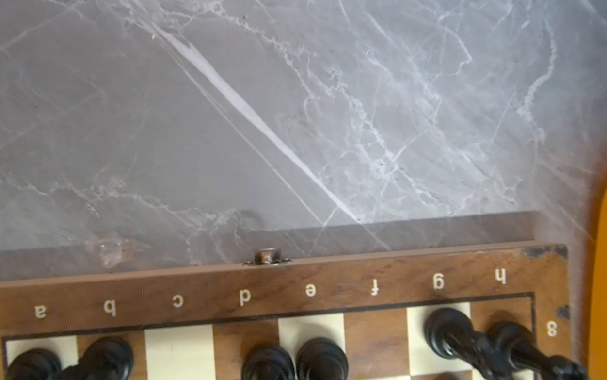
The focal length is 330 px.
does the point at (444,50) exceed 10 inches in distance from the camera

nope

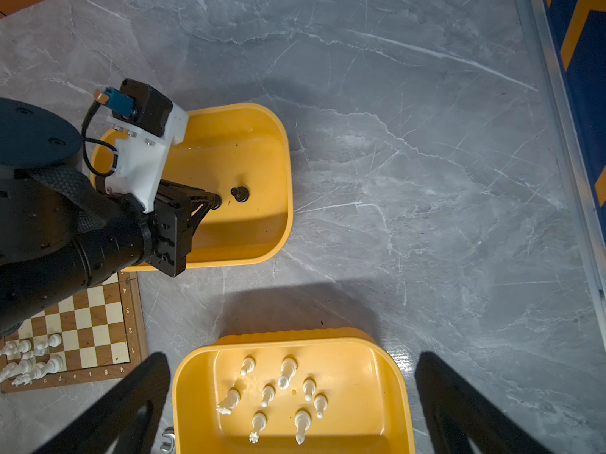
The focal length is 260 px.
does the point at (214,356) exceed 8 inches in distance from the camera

yep

